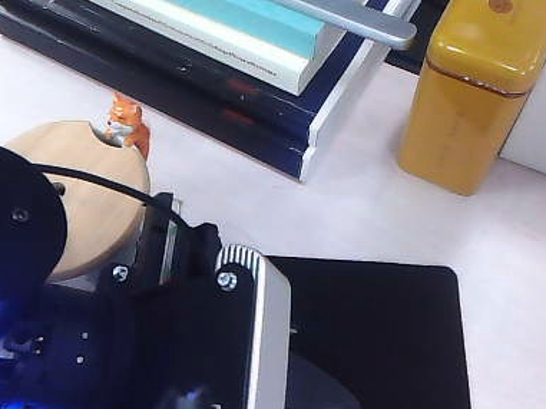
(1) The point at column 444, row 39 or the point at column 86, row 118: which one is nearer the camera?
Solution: The point at column 444, row 39
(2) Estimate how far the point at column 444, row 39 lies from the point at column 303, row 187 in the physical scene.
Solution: 154 millimeters
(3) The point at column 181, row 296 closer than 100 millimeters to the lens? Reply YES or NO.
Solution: NO
